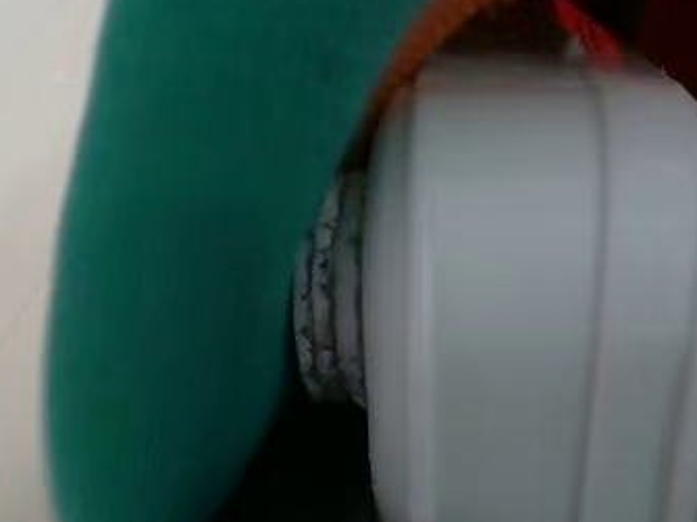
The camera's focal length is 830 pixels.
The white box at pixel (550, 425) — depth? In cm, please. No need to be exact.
In camera coordinates, the white box at pixel (550, 425) has a depth of 6 cm.
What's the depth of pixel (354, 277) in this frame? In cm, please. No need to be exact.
The camera's distance to pixel (354, 277) comes out to 7 cm.
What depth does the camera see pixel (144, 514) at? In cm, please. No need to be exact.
The image puts pixel (144, 514) at a depth of 6 cm.
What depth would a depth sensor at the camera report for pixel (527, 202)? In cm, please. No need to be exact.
Pixel (527, 202) has a depth from the camera of 6 cm.
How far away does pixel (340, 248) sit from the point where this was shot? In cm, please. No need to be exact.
In camera coordinates, pixel (340, 248) has a depth of 7 cm.
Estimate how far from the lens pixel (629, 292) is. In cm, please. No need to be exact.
The camera sees pixel (629, 292) at a depth of 5 cm.
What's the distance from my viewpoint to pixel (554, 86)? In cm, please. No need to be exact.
Pixel (554, 86) is at a depth of 6 cm.
